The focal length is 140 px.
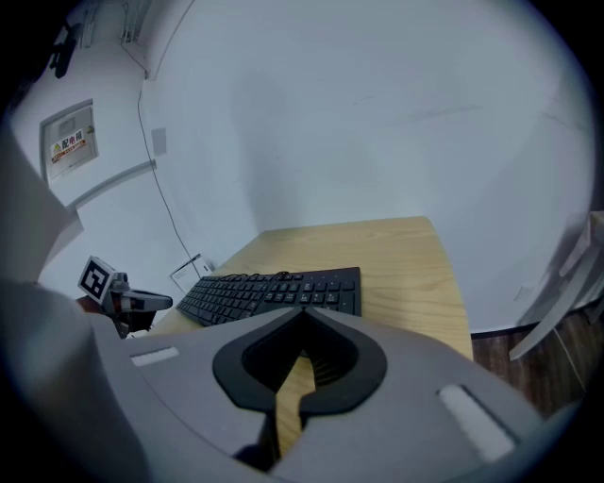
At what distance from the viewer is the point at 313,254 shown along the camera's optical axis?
0.993 ft

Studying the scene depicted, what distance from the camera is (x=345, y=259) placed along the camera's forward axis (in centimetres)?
25.1

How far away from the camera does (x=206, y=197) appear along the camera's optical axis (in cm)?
57.9

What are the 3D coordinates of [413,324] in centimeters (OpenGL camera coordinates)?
(11.9, -9.2, -11.6)

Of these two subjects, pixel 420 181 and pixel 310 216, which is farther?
pixel 310 216

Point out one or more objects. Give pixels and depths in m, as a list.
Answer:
- keyboard [275,289]: 0.206 m

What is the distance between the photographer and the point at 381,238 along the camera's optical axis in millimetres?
265

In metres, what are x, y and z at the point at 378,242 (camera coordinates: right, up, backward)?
(0.147, -0.008, -0.256)

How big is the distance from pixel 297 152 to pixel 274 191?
0.138 meters

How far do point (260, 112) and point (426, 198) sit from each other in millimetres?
460

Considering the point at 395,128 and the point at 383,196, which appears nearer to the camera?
the point at 395,128

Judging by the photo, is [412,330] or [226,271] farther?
[226,271]

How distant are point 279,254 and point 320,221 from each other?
149 millimetres

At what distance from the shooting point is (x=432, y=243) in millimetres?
197

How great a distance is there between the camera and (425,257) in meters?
0.183

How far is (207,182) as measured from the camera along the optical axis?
0.526m

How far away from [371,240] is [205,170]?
0.659 metres

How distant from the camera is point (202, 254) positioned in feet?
3.039
